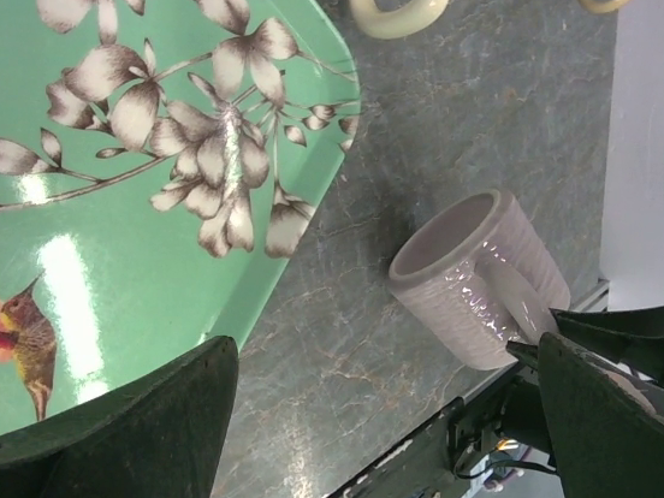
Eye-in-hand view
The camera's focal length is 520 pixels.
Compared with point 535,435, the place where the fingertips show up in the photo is higher.
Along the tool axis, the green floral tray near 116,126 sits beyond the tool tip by 4.4 inches.
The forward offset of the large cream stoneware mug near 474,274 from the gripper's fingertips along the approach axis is 4.7 inches.
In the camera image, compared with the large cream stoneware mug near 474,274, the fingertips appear lower.
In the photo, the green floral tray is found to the left of the gripper.
